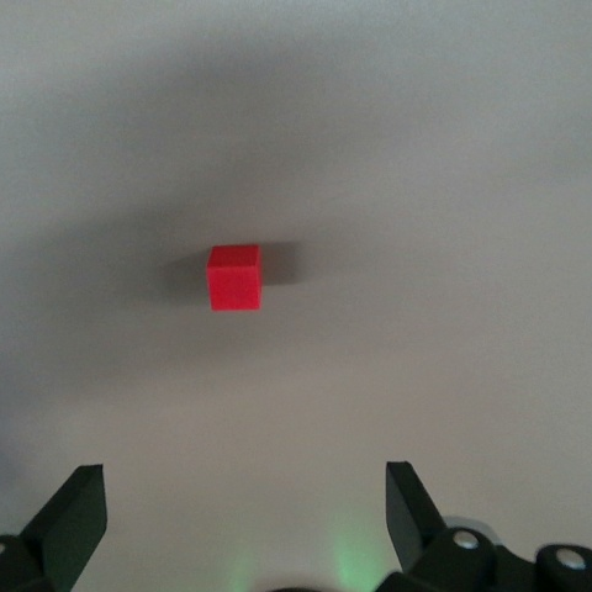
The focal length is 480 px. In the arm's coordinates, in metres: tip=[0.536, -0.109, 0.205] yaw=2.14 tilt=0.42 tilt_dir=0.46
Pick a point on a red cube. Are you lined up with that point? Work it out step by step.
Red cube: pixel (234, 264)
Spot straight below the gripper: (272, 232)
Offset right in the image ≈ -0.025 m
Offset up in the image ≈ -0.013 m
Image right, in the arm's axes = (cos(yaw), sin(yaw)) = (cos(2.14), sin(2.14)) = (-0.539, 0.842)
Image up, in the arm's axes = (-sin(yaw), cos(yaw)) = (-0.842, -0.539)
Move = offset right * image right + offset up * image up = -0.025 * (-0.539, 0.842) + (-0.013) * (-0.842, -0.539) = (0.024, -0.014) m
New position = tip + move = (0.536, -0.109) + (0.024, -0.014) = (0.560, -0.123) m
Distance to move = sqrt(0.024^2 + (-0.014)^2) = 0.028 m
Lined up (within 0.02 m)? 0.028 >= 0.02, so no
